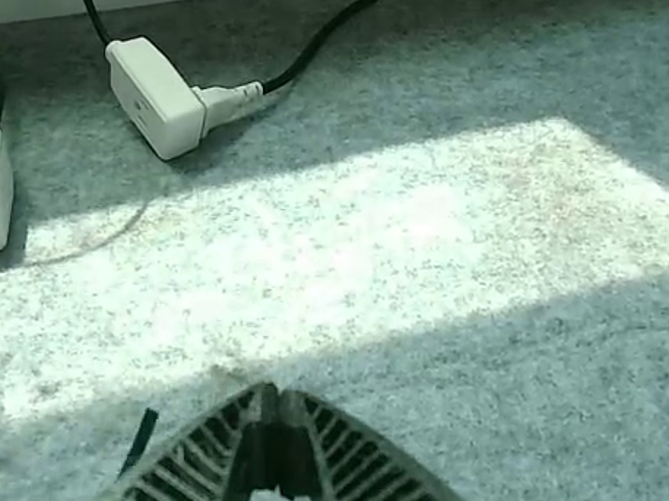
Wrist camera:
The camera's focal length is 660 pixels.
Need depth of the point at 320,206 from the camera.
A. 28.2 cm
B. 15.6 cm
A.
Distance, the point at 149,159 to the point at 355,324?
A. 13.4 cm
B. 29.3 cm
A.
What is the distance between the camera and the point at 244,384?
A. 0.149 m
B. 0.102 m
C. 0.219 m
C.
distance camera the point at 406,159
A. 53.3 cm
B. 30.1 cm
B.
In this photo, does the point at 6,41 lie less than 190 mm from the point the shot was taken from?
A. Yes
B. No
B.
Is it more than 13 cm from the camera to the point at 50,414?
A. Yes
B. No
A.
